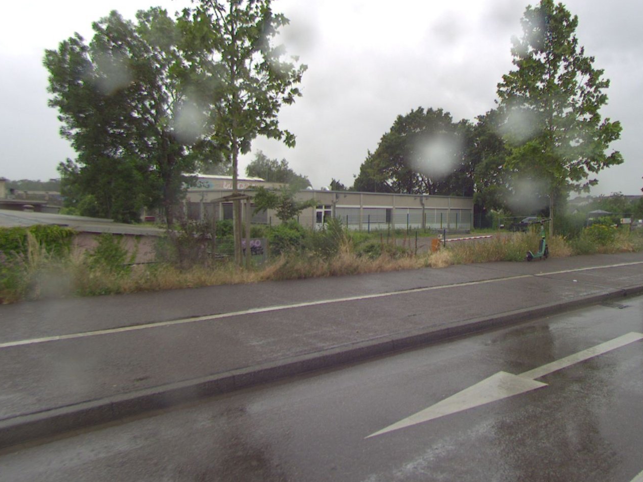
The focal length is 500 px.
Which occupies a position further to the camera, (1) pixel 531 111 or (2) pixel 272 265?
(1) pixel 531 111

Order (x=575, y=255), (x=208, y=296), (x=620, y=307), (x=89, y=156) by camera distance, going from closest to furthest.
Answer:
(x=208, y=296), (x=620, y=307), (x=575, y=255), (x=89, y=156)

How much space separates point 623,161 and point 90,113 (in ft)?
90.4

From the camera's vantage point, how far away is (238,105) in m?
10.5

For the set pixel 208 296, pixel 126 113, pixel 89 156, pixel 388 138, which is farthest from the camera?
pixel 388 138

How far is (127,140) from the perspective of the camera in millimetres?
31171

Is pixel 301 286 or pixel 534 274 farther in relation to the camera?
pixel 534 274

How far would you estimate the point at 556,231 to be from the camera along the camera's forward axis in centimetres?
1870

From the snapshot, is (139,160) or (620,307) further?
(139,160)

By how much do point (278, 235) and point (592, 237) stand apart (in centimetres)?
1362

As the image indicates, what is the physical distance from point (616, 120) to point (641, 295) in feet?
31.4

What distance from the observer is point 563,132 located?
1583cm

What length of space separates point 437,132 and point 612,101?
58475 millimetres

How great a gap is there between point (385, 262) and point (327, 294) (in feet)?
11.8

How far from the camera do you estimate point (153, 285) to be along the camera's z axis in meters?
8.27

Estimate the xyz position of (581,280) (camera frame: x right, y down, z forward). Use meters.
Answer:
(5.67, 0.83, 10.61)

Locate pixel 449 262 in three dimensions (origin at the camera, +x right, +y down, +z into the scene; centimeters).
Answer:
(334, 53, 1282)

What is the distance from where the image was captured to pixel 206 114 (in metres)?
10.1

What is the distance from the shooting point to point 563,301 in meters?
8.12

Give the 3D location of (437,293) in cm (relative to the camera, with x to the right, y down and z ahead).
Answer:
(197, 87, 843)

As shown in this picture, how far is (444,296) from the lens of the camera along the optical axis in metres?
8.24

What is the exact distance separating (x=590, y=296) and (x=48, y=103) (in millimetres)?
31830

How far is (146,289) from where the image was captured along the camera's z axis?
27.0 ft
